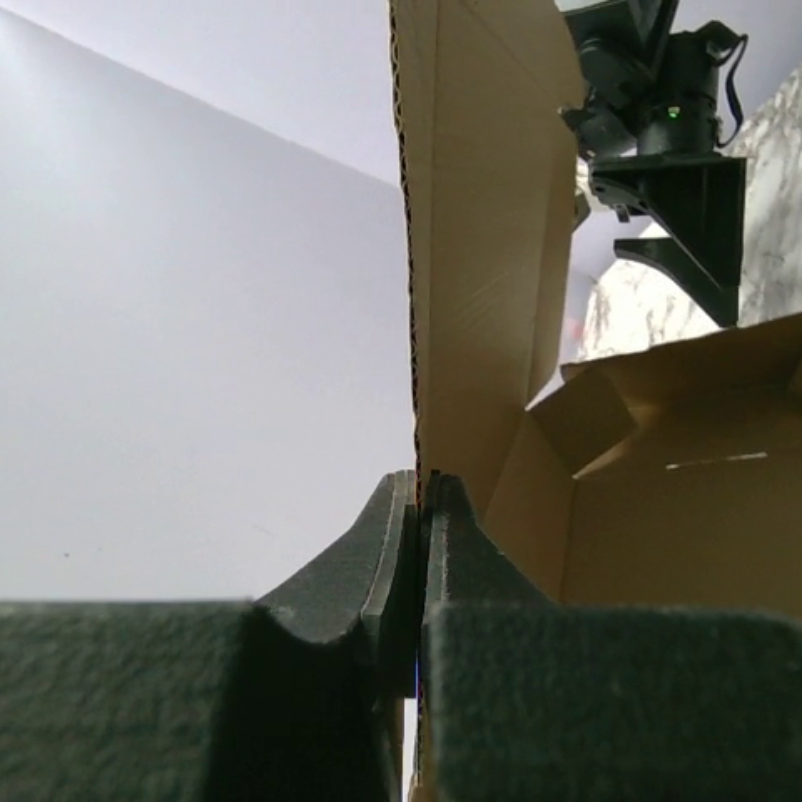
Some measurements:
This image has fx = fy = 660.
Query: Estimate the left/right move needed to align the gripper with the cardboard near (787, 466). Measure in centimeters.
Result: It's 20.0 cm right.
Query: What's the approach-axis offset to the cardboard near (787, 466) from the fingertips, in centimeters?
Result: 13.6 cm forward.
